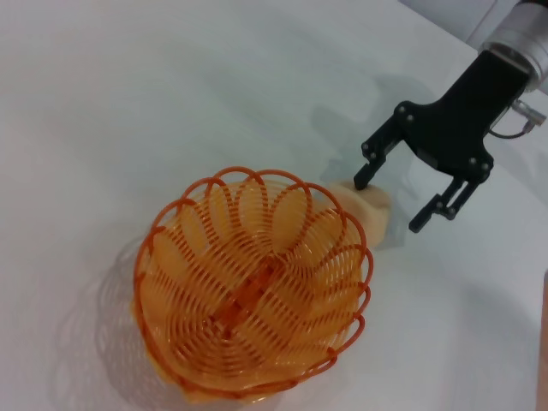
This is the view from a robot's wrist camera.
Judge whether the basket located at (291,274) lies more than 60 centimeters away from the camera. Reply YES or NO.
NO

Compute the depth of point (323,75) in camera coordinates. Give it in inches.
Approximately 23 inches

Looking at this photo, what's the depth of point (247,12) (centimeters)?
Approximately 61 centimeters

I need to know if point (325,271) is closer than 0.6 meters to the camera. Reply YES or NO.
YES

